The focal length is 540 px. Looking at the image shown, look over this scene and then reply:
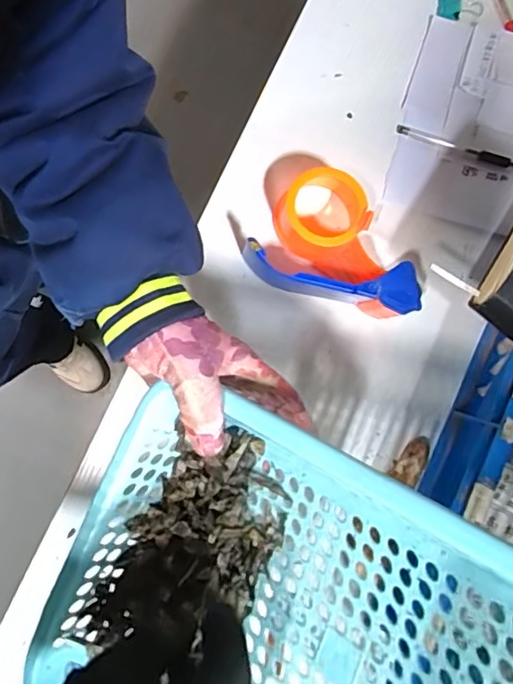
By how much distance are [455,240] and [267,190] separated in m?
0.19

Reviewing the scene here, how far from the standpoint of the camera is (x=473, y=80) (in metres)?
0.53

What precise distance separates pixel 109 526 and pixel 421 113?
0.47m

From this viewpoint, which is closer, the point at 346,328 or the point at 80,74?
the point at 80,74

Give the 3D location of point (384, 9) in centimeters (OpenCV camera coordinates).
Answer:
(13.9, -36.0, 53.4)

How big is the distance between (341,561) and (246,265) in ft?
0.88

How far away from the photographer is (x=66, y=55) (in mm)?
274

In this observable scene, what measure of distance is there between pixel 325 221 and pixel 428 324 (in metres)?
0.14

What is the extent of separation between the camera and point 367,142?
0.54m

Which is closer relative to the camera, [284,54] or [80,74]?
[80,74]

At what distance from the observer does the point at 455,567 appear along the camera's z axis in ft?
1.09

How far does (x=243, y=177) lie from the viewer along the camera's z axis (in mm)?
531

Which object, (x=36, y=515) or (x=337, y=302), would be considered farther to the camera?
(x=36, y=515)

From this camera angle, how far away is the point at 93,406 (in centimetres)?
123.4

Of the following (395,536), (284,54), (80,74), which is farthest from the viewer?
(284,54)

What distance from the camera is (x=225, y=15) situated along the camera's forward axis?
4.555 feet

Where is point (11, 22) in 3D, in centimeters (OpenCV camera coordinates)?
(-10.4, -13.5, 20.0)

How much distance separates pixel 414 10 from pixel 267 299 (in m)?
0.35

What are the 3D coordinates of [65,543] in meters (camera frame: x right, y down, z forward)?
(-0.175, 0.175, 0.526)

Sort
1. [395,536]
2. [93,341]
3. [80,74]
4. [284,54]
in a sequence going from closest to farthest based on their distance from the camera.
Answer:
[80,74] < [395,536] < [284,54] < [93,341]

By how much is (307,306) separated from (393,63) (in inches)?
10.78

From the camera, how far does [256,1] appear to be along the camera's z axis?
1.34 metres

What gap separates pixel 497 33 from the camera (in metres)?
0.54
